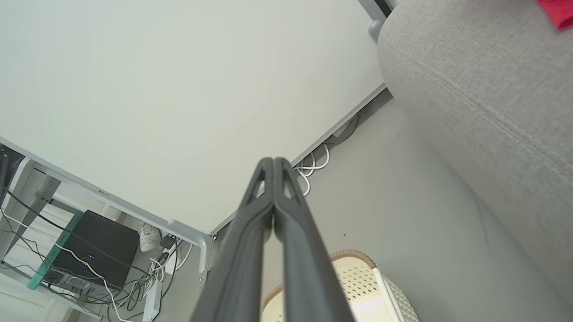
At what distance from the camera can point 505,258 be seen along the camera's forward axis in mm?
410

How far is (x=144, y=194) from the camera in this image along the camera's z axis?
2.837ft

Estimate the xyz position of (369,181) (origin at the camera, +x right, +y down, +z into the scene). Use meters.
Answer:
(0.220, 0.055, 0.691)

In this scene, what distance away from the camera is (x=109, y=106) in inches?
26.35

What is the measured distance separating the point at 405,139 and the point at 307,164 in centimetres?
35.0

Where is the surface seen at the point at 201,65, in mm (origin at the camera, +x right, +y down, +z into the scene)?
(-221, -247, 642)

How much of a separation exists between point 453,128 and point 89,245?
2170 mm

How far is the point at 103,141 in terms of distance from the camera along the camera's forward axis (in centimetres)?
72.6

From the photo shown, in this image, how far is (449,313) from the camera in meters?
0.426

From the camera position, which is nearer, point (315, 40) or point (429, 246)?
point (429, 246)

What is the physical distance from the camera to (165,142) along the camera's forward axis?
75.8 centimetres

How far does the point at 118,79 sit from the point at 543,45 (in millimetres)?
782

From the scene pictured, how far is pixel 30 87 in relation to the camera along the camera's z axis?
0.608 m

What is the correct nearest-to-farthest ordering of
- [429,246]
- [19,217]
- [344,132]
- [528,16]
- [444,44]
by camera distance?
[528,16] < [444,44] < [429,246] < [344,132] < [19,217]

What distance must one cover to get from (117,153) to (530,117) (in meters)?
0.904

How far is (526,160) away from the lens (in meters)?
0.179

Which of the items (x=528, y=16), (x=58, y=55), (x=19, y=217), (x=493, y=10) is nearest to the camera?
(x=528, y=16)

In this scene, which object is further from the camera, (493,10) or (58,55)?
(58,55)

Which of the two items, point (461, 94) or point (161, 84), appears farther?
point (161, 84)

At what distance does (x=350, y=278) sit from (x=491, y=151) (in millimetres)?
364

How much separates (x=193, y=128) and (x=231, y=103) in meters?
0.140

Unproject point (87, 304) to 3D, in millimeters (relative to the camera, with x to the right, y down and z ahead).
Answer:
(-1464, 1061, 1787)

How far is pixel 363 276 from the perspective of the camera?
46.8 cm
